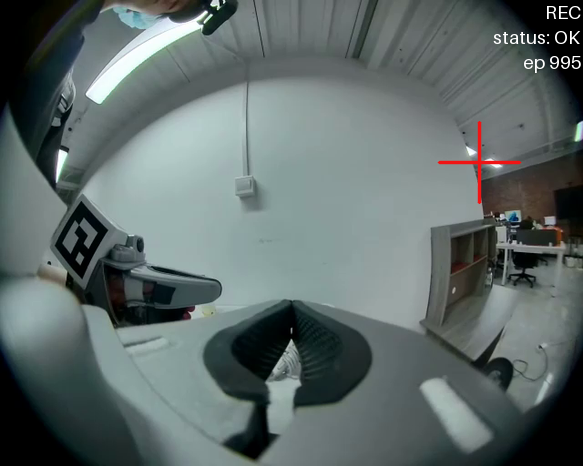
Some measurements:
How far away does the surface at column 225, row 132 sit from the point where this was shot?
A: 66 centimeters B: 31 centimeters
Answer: A
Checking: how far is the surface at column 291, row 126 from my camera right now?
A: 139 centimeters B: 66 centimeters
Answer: B
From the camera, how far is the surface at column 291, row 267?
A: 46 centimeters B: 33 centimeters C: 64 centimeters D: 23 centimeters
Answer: C
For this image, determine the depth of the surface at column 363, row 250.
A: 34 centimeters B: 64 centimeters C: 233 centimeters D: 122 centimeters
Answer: B
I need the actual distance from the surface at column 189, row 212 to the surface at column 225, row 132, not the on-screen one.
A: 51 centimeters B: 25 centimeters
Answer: A
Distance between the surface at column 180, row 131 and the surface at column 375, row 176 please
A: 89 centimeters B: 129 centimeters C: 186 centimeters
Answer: B
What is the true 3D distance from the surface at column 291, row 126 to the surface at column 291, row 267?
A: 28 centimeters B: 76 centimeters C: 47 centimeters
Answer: B
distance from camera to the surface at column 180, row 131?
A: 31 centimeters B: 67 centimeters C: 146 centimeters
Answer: B
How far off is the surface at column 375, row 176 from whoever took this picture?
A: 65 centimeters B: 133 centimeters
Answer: A
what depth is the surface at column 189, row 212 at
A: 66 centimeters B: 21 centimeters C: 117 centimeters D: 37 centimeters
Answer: A
